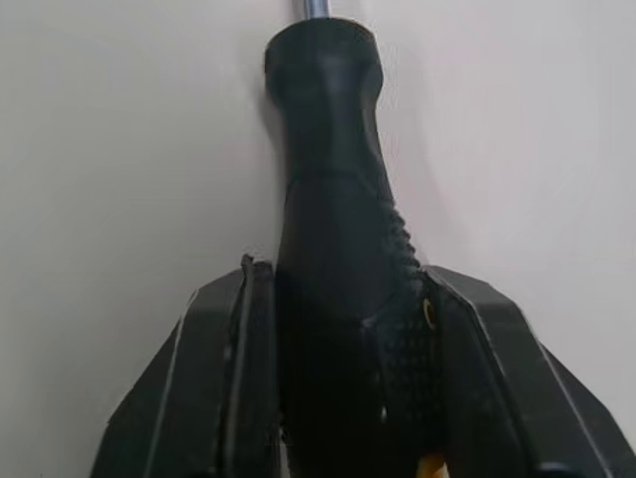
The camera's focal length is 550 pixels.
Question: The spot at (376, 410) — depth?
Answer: about 8 centimetres

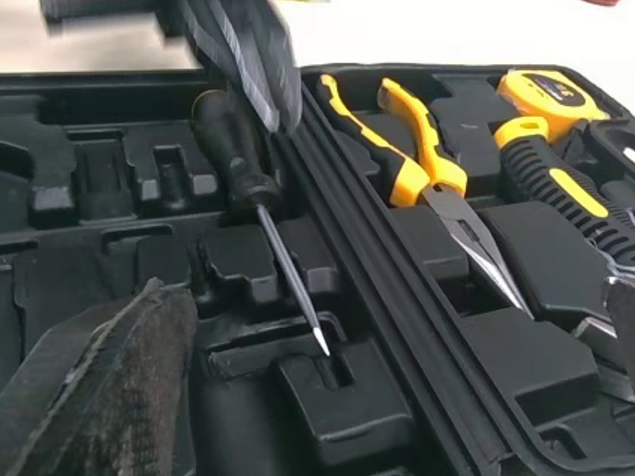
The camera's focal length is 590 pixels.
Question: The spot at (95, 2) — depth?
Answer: about 23 centimetres

